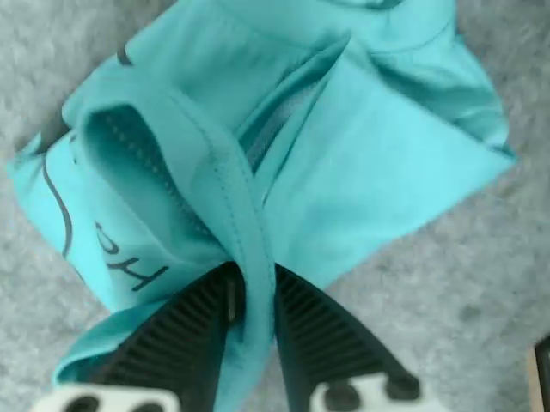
the point at <288, 289> vs the teal shirt at <378, 172>, which is further away

The teal shirt at <378, 172>

the point at <323, 367> vs the point at <94, 57>, which is further away

The point at <94, 57>

the point at <484, 37> vs the point at <70, 277>, which is further away

The point at <70, 277>

the point at <449, 56> vs the point at <453, 380>, which is further away

The point at <453, 380>

